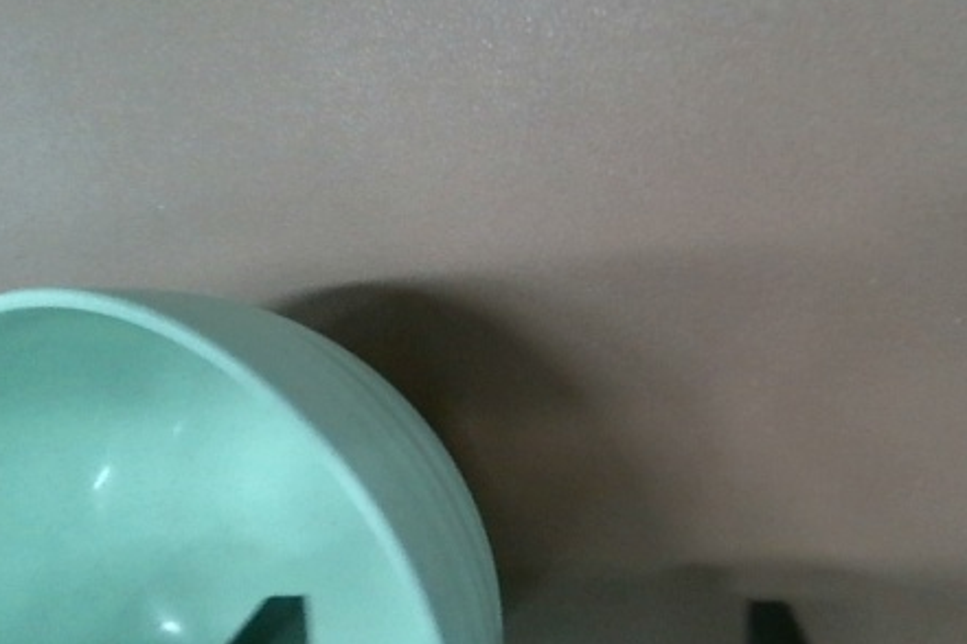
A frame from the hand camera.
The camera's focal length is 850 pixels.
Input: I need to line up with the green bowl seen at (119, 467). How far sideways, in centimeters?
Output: Close to 10.1 centimeters left.
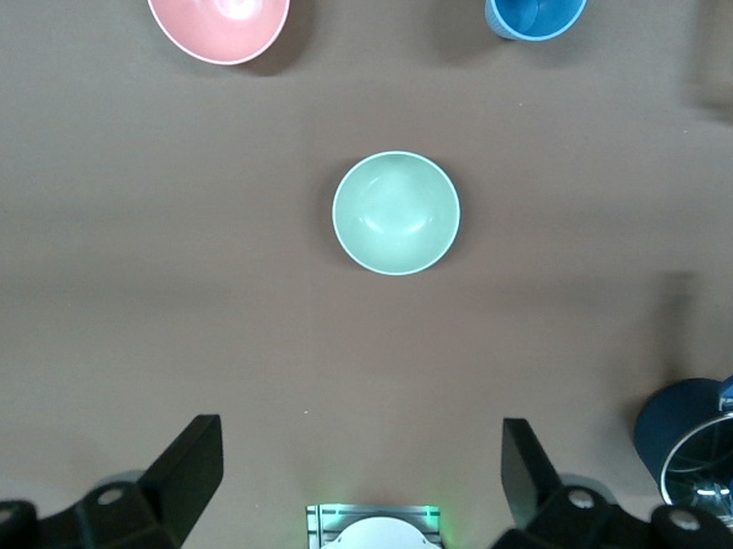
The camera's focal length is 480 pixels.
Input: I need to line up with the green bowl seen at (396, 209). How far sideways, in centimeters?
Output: Close to 1.3 centimeters right.
